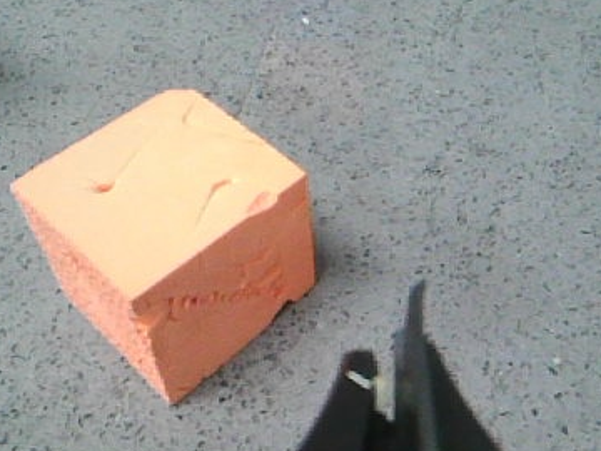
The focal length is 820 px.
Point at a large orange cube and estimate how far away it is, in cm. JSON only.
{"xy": [169, 221], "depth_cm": 23.1}
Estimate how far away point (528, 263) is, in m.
0.297
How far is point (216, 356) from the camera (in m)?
0.261
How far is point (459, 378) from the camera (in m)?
0.266
